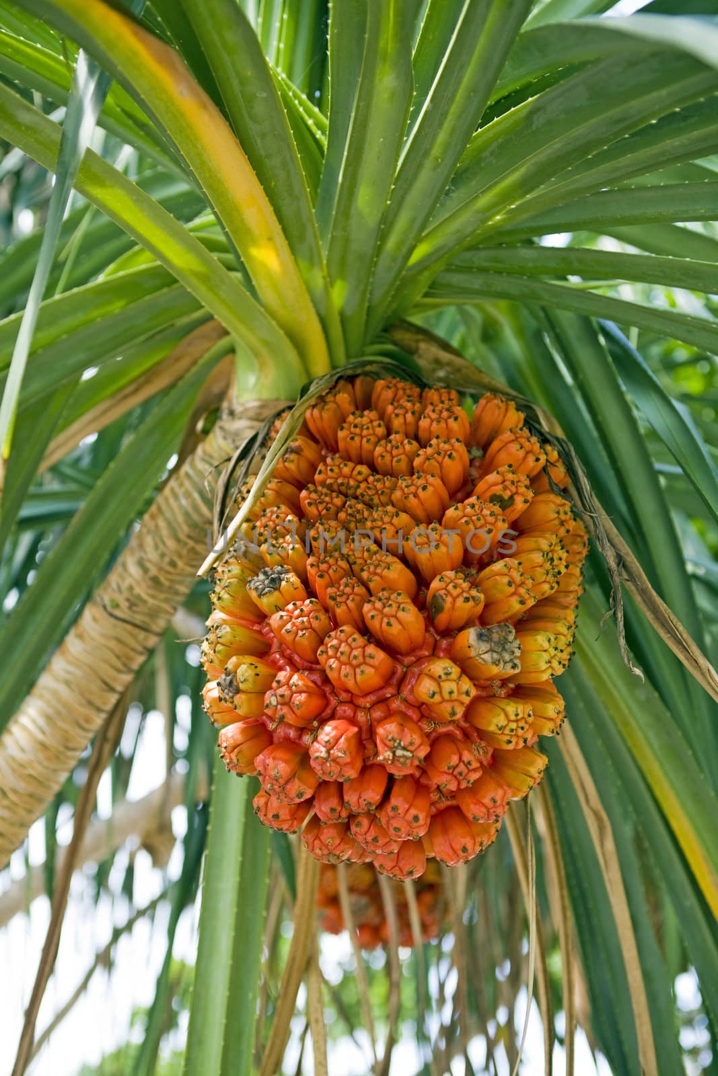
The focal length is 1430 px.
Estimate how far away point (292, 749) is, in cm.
75.0
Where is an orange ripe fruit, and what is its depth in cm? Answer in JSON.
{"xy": [459, 836], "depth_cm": 74.9}
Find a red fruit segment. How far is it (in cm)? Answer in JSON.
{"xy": [354, 662], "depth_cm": 72.9}
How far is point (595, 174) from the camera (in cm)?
79.5
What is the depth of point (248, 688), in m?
0.755
